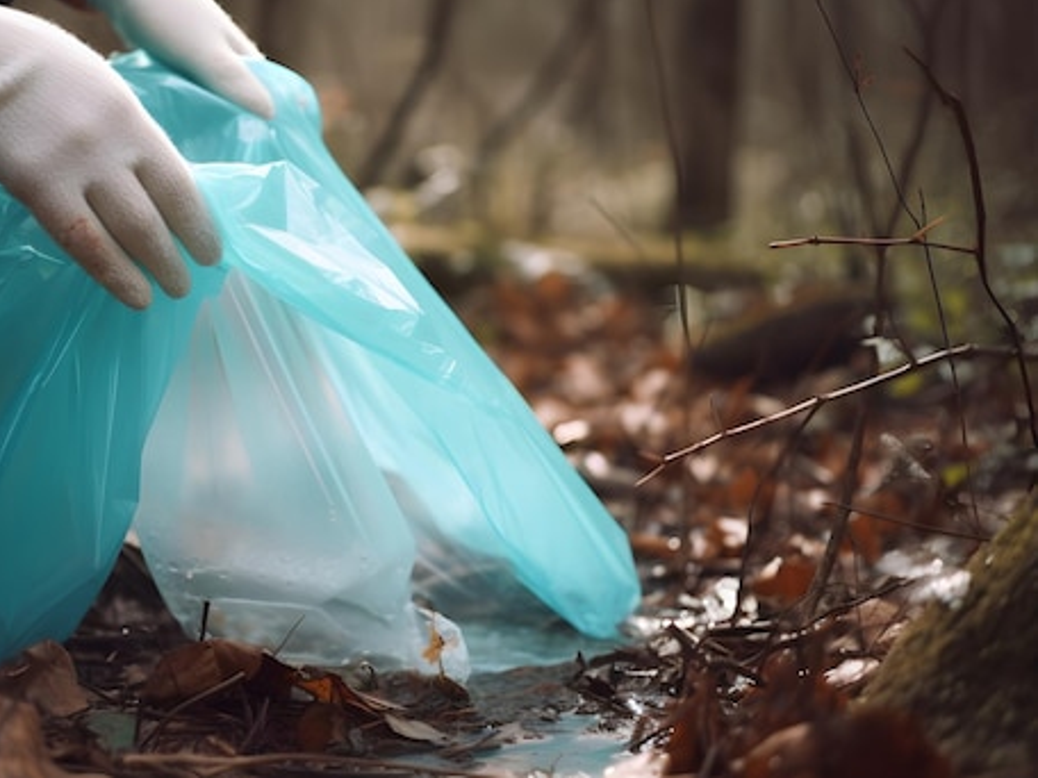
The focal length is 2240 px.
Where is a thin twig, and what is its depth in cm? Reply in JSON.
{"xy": [816, 403], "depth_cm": 121.2}
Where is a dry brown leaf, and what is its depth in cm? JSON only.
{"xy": [215, 672], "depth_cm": 123.1}
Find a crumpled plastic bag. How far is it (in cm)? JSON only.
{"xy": [83, 387], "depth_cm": 127.4}
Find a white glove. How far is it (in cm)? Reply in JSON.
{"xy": [53, 135], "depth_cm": 121.5}
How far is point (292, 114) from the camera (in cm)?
145.3
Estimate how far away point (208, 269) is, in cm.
127.7
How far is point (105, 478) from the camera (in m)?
1.263
